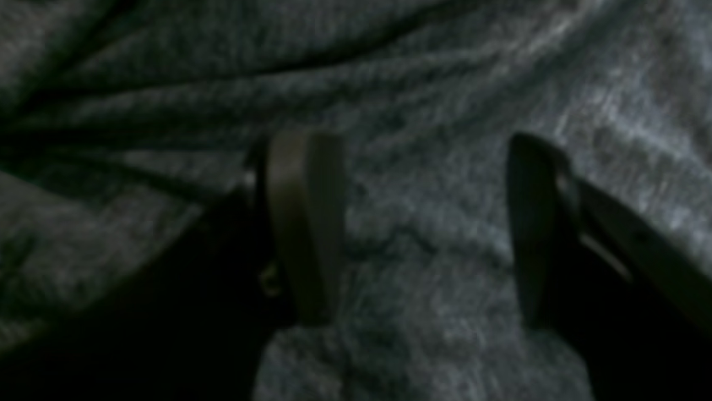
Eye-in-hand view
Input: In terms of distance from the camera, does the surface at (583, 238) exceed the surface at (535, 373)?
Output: No.
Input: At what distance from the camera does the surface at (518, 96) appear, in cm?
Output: 15
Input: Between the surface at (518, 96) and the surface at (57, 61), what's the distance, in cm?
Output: 15
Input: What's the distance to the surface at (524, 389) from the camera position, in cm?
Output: 14
